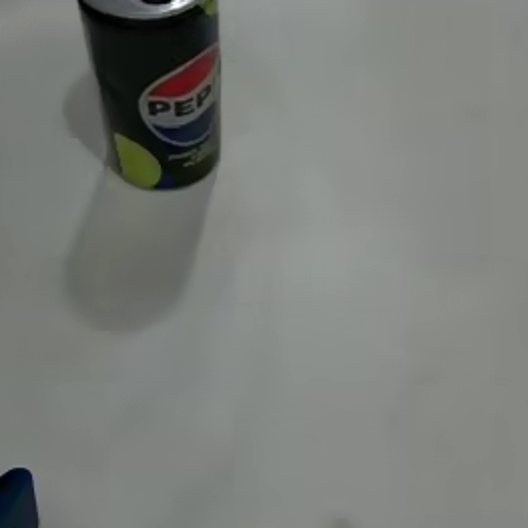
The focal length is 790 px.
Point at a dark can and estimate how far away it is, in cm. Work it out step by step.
Pixel: (149, 17)
Edge pixels: (90, 60), (217, 54)
Size in pixels = sqrt((217 - 90)**2 + (60 - 54)**2) = 127 px
True size ~ 4.7 cm
Depth = focal length * true size / size in pixels = 790 * 4.7 / 127 = 29.2 cm
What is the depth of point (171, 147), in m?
0.329
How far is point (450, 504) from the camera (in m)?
0.291
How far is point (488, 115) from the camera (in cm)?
40.2
